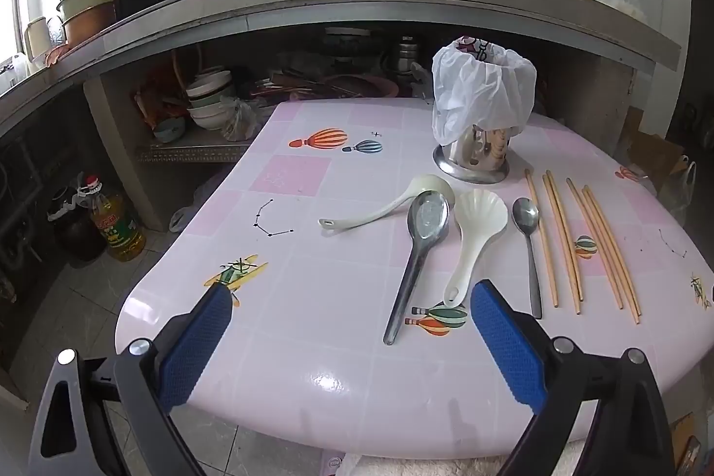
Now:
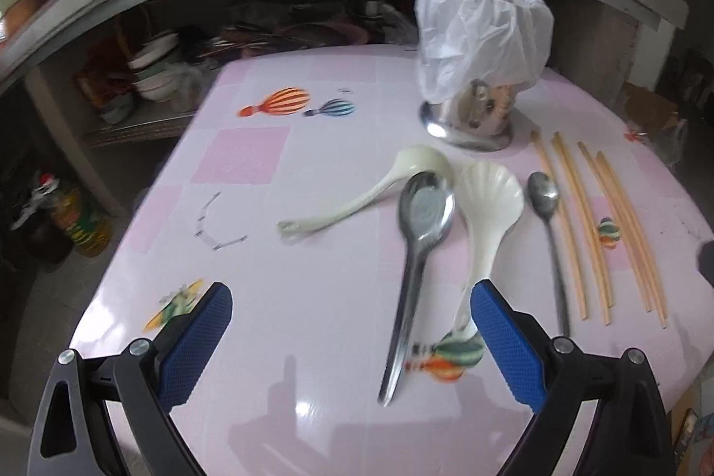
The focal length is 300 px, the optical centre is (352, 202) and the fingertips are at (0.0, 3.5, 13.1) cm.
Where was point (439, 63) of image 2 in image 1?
[447, 113]
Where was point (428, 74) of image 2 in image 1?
[440, 122]
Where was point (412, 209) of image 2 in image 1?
[418, 216]
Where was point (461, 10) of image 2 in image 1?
[461, 72]
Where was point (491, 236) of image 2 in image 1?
[478, 240]
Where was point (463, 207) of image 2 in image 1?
[459, 220]
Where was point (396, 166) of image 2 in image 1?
[410, 188]
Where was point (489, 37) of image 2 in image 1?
[481, 93]
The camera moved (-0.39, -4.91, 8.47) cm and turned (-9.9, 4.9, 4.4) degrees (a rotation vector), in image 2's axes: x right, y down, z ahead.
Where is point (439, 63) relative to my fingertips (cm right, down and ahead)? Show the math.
In image 1: (447, 113)
Lens distortion: too large to triangulate
Depth ≈ 25.6 cm
Right of the camera ≈ 8.4 cm
Down from the camera ≈ -13.3 cm
Offset = (right, down, depth) - fingertips = (8.4, -13.3, 25.6) - (0.0, 3.5, 13.1) = (8.4, -16.8, 12.5) cm
Between the fingers? no
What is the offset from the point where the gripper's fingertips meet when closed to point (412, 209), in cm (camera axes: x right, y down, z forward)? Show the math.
In image 1: (418, 216)
Lens distortion: small
With the camera's turn undone = (418, 216) rotated by (9.9, -4.9, -4.4) degrees = (391, 160)
Shift in y = 160 - 209 = -49 px
Pixels from centre = 160 - 202 = -42 px
Depth = (focal length × move down - pixels from centre × move ahead) / shift = (300 × (-4.91) - (-42) × 8.47) / (-49) = (-1473 - (-355.74)) / (-49) = -1117.26 / (-49) = 22.8 cm
Right of the camera ≈ 4.7 cm
Down from the camera ≈ 0.5 cm
Offset = (right, down, depth) - fingertips = (4.7, 0.5, 22.8) - (0.0, 3.5, 13.1) = (4.7, -3.0, 9.7) cm
Between the fingers? no
